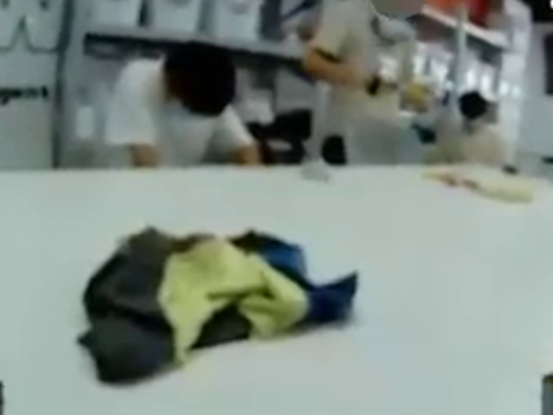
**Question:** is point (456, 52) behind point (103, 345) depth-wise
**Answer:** yes

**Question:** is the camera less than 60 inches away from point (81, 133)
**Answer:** no

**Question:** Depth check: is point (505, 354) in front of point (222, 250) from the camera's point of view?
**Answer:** yes

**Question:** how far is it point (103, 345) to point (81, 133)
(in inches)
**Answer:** 72.3

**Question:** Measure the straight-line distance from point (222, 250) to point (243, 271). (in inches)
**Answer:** 1.5

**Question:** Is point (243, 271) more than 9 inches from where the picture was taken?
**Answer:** yes

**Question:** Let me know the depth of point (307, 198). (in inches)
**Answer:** 38.8

